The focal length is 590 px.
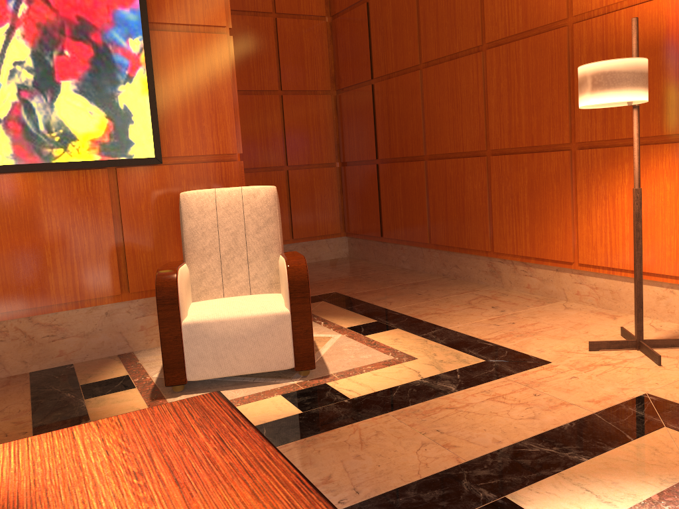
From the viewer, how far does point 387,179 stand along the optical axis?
5841 millimetres

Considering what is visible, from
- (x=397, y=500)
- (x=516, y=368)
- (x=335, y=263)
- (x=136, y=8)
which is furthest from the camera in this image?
(x=335, y=263)

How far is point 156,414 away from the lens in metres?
1.27

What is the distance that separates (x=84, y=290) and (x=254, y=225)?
1089 millimetres

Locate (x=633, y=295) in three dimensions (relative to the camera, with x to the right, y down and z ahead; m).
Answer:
(1.83, 0.40, 3.65)

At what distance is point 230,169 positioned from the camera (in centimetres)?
379

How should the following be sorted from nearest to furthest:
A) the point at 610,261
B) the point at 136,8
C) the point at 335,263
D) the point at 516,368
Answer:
the point at 516,368
the point at 136,8
the point at 610,261
the point at 335,263

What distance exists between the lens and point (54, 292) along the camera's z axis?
11.0 feet

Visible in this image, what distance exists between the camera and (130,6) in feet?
11.1

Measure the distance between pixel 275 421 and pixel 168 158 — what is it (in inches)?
73.7

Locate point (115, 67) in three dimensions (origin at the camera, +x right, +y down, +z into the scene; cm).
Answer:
(-128, -94, 336)

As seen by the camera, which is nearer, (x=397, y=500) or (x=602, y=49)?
(x=397, y=500)

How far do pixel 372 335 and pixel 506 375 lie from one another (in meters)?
1.00

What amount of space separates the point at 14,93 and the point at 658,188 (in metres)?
3.61

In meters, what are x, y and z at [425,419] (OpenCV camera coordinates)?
(0.35, 0.76, 2.38)

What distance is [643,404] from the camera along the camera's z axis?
7.80 ft

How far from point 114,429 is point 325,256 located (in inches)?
216

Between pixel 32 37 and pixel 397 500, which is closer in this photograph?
pixel 397 500

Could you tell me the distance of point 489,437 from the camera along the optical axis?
219 cm

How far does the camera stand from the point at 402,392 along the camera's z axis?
2.67 meters

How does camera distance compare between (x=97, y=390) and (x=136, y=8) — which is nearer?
(x=97, y=390)

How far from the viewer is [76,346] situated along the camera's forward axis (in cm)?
345

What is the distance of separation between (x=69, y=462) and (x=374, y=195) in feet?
16.9
